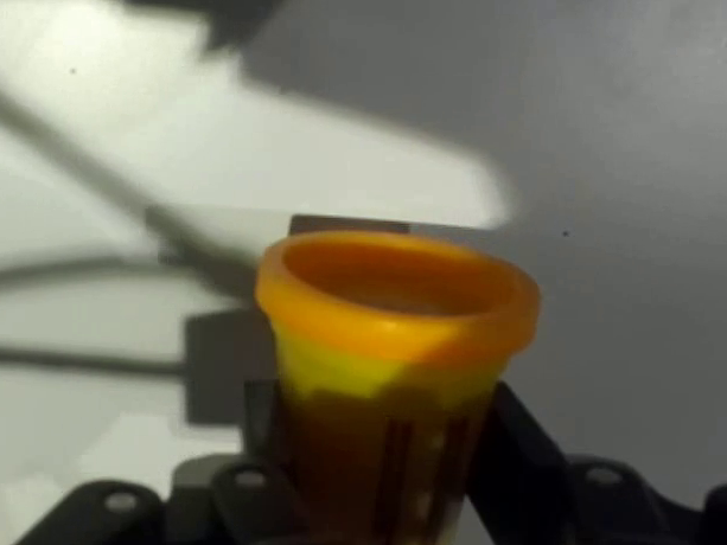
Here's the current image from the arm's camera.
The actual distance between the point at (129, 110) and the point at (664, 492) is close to 15.8 centimeters.
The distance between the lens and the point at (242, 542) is 10.5 centimeters.
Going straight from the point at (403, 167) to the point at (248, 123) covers 3.5 centimeters.
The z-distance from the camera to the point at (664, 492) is 22.6 centimeters.
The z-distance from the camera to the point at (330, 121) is 18.9 centimeters.
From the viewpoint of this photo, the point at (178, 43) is 18.0 centimeters away.
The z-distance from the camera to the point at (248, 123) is 18.6 centimeters.
